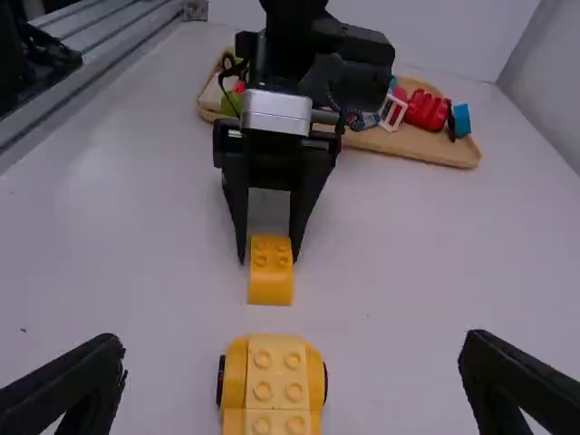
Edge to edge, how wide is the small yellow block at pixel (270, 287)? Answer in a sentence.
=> The physical width of the small yellow block at pixel (270, 287) comes out to 30 millimetres.
